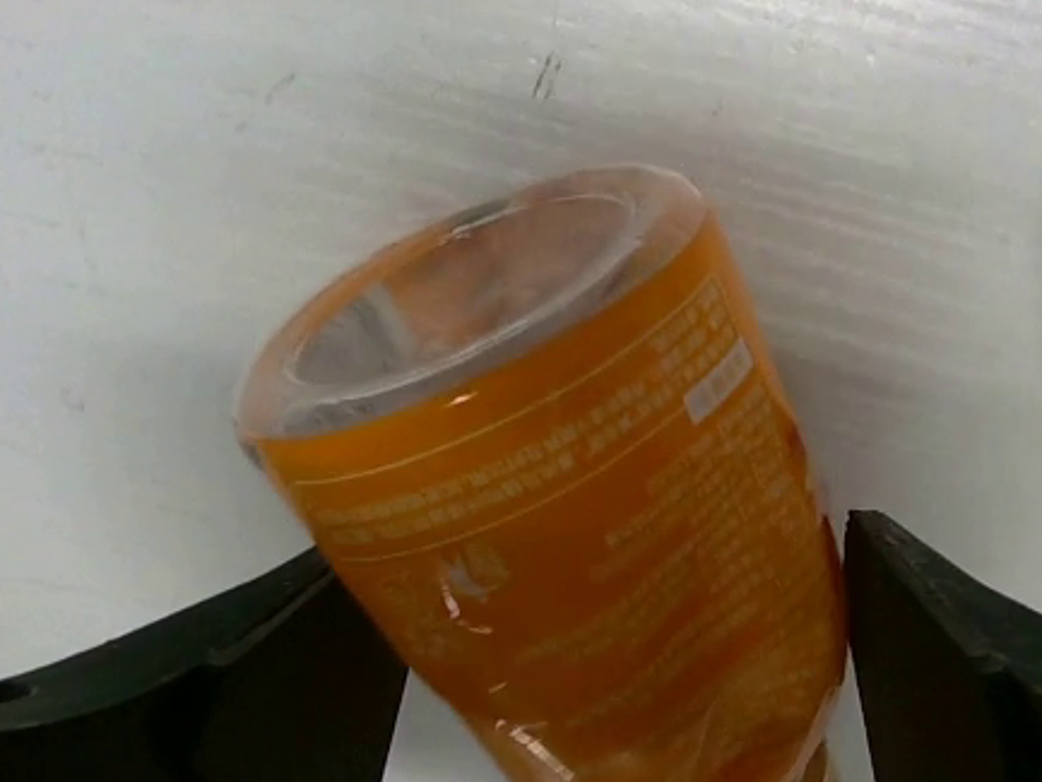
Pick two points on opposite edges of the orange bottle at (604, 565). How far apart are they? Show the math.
True span ≈ 5.4 cm
Edges: (432, 690), (797, 426)
Span in pixels = √((797 - 432)² + (690 - 426)²) = 450 px
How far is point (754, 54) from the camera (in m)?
0.14
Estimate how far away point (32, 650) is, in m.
0.18
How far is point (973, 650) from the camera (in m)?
0.09
